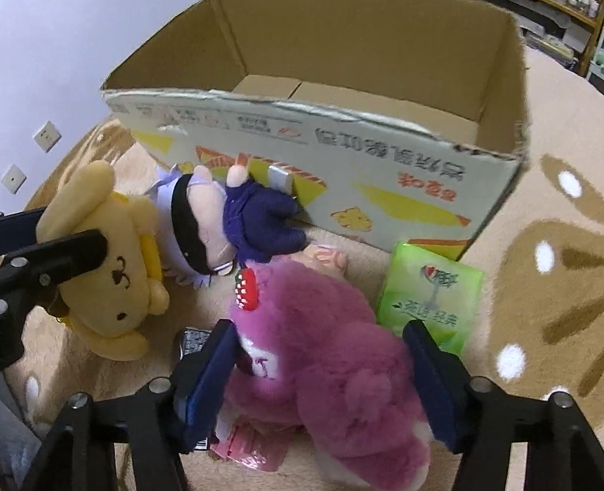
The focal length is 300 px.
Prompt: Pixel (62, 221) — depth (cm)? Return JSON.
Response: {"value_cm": 10.5}

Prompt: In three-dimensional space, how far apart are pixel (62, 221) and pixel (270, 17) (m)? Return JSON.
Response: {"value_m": 0.220}

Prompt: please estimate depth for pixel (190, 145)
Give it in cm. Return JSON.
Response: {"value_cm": 16.6}

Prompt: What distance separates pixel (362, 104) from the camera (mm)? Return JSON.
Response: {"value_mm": 236}

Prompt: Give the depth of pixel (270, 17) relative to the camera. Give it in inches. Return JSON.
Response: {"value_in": 8.0}

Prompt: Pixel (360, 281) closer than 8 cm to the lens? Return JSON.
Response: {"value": false}

